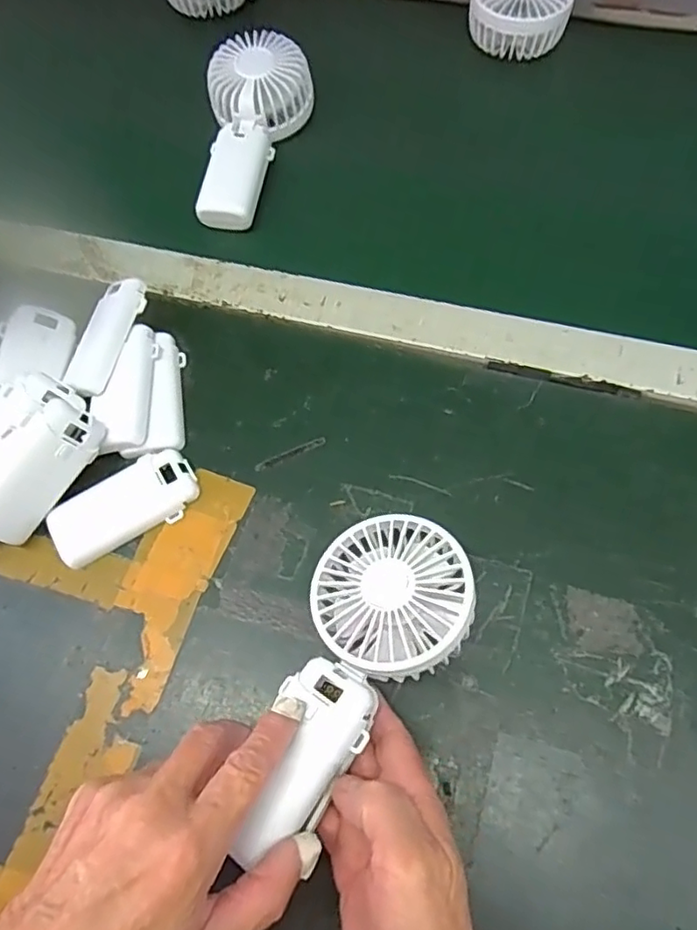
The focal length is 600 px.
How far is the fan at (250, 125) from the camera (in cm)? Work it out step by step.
Endpoints: (262, 29), (244, 231)
Actual size ≈ 16.7 cm
Size in pixels = √((262 − 244)² + (231 − 29)²) = 203 px
Depth = focal length × actual size / size in pixels = 600 × 16.7 / 203 = 49.4 cm
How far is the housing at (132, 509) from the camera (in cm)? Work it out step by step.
Endpoints: (53, 542), (194, 472)
Actual size ≈ 10.3 cm
Size in pixels = √((194 − 53)² + (542 − 472)²) = 157 px
Depth = focal length × actual size / size in pixels = 600 × 10.3 / 157 = 39.4 cm
